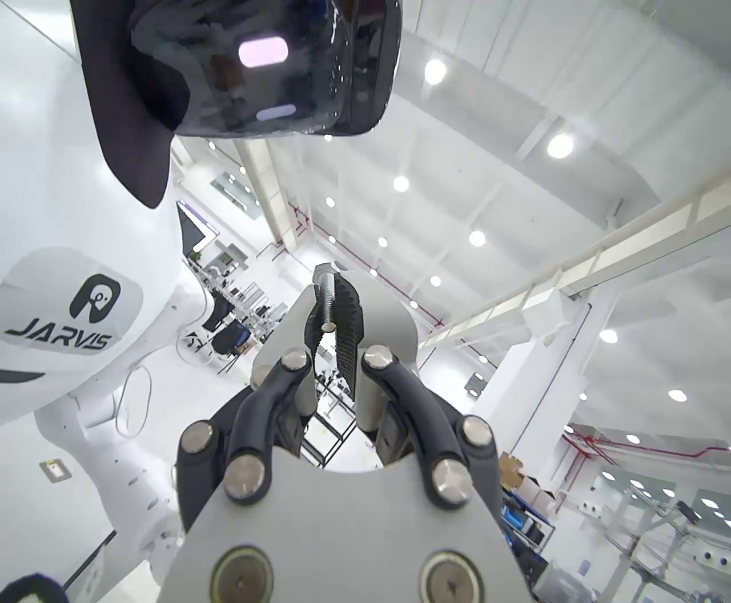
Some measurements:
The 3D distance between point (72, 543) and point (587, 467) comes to 997.5 cm.
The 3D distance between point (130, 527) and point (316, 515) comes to 52.7 cm.
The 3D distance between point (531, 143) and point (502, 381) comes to 392.4 cm.
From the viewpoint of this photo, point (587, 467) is 661.2 cm away.
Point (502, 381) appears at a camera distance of 491.0 cm.
